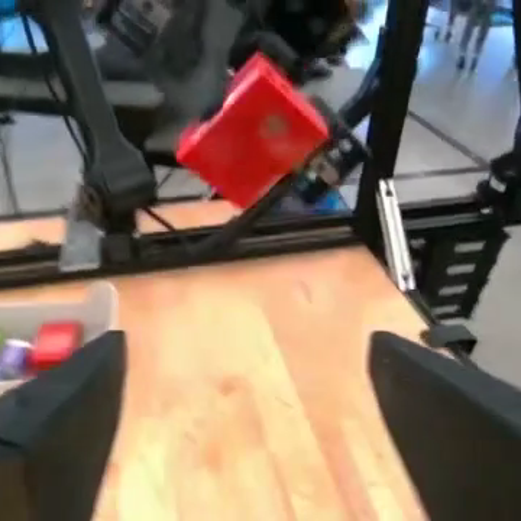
I need to move sideways to line up with the red plug block @ (x=57, y=342), and the move is 6.8 in left.
The distance between the camera and the red plug block @ (x=57, y=342) comes out to 20.2 in.
